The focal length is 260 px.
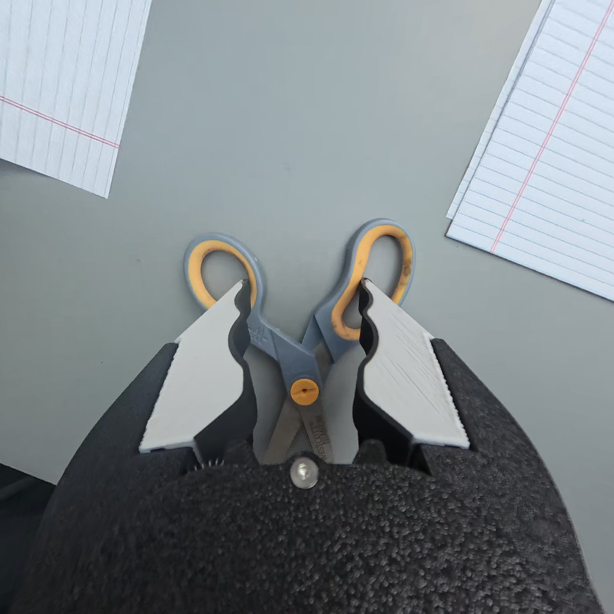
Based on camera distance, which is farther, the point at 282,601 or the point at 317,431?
the point at 317,431

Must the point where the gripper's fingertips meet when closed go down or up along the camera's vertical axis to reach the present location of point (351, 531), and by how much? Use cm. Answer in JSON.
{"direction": "down", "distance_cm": 5.3}

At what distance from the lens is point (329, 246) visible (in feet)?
0.49

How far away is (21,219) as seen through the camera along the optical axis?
14.7cm

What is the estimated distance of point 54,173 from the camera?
0.466 feet

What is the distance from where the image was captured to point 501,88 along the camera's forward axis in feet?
0.44

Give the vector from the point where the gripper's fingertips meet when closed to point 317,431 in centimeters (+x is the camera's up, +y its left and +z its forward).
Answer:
(-9.4, -0.6, 1.3)

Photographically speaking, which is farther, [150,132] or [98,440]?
[150,132]

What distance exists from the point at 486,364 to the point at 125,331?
228 mm

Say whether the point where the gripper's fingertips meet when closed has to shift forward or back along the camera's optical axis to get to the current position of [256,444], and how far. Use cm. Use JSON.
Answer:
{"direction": "forward", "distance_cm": 2.3}

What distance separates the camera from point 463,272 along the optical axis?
15.3 centimetres

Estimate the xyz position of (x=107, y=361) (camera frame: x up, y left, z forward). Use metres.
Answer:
(-0.034, 0.127, 0.163)

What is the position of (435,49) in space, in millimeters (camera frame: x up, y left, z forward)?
(131, -65, 131)

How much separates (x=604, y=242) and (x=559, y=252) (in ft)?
0.09

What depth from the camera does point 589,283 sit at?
0.15m

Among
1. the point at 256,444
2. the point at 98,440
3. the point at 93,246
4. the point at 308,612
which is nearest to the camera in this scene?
the point at 308,612

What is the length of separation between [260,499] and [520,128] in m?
0.20

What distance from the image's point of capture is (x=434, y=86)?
13.4cm

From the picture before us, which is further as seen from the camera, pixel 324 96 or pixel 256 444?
pixel 256 444

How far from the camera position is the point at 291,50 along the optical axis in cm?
13.1

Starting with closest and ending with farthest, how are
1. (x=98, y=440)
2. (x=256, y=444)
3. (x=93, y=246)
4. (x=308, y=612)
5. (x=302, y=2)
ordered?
(x=308, y=612) → (x=98, y=440) → (x=302, y=2) → (x=93, y=246) → (x=256, y=444)

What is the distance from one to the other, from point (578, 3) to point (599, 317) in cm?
16.5

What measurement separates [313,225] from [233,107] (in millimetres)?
73

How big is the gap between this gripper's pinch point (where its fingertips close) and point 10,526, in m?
0.26

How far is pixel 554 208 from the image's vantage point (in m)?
0.15

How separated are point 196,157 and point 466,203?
152 mm

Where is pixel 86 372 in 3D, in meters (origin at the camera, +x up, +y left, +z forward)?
(-0.042, 0.141, 0.165)
